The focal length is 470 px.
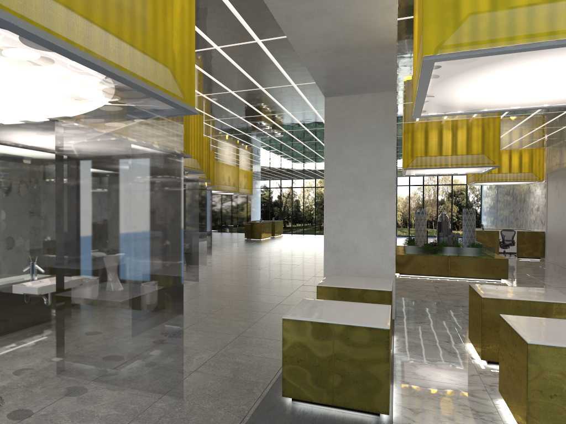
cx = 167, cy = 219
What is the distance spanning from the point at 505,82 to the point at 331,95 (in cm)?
583

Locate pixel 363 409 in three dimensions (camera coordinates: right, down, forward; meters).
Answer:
(2.39, 2.34, 5.79)

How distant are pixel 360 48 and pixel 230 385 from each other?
6.02 m

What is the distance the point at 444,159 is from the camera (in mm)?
17408

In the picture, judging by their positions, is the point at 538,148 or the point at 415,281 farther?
the point at 538,148

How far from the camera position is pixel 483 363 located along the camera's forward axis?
7.91m

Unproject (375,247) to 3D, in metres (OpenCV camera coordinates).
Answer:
(4.93, 0.68, 11.26)

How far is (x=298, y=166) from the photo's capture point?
35734 millimetres

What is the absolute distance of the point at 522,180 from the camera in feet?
82.9

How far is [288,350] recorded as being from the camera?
617cm

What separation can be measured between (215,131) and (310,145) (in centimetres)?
676

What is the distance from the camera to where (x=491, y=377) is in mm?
7249

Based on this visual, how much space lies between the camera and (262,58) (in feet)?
33.9

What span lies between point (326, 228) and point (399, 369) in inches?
185

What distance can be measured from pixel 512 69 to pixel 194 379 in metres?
5.68

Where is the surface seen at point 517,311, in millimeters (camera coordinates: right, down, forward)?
(5575, 1473, 7550)

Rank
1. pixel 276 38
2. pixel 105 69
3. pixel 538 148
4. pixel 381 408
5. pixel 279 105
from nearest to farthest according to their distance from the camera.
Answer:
pixel 105 69
pixel 381 408
pixel 276 38
pixel 279 105
pixel 538 148

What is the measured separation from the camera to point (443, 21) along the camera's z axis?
15.9ft

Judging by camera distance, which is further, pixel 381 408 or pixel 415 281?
pixel 415 281

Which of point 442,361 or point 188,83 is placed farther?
point 442,361

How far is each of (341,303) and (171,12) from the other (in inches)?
188

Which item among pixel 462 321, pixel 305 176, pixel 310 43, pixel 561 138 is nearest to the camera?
pixel 310 43

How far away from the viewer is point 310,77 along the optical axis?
38.8 ft
